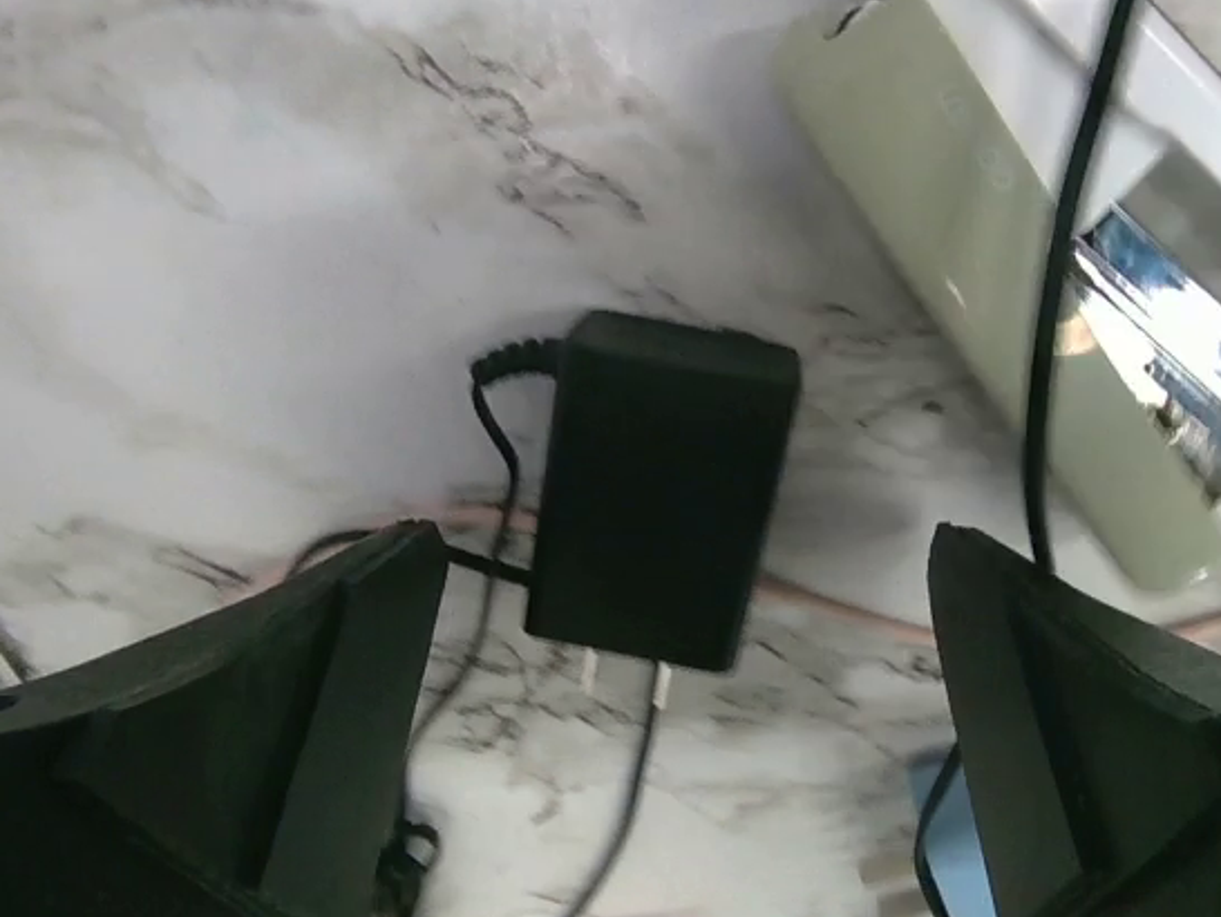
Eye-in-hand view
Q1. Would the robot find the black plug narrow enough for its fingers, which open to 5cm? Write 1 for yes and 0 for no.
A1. 1

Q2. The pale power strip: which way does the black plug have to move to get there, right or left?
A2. Right.

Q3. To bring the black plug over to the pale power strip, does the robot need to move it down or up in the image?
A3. Up.

